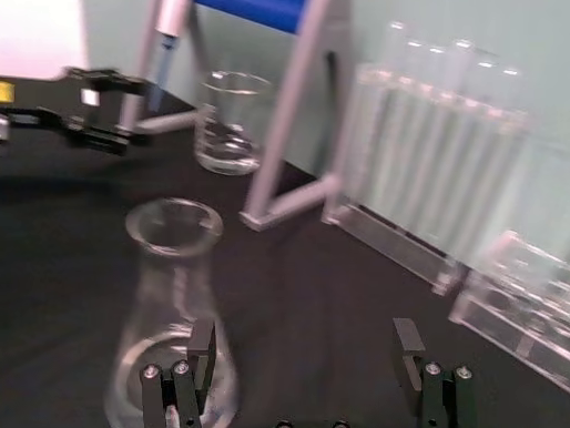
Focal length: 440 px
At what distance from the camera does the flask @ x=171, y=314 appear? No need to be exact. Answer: 25 cm
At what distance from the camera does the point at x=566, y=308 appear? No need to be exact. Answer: 41 cm
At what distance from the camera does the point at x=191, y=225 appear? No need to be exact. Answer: 25 cm
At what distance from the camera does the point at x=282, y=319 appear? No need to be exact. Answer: 38 cm
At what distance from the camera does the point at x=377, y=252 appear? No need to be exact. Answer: 48 cm
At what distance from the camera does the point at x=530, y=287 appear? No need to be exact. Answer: 43 cm
